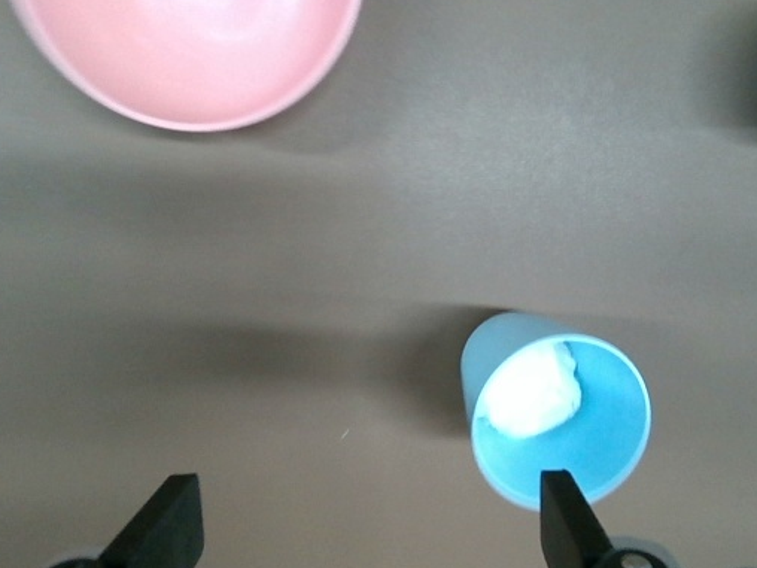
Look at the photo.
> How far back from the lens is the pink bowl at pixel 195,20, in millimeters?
265
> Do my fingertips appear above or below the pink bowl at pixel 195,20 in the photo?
Below.
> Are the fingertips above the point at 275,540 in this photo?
Yes.
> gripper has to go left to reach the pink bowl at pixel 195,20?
Yes.
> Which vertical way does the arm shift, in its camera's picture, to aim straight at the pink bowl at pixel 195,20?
up
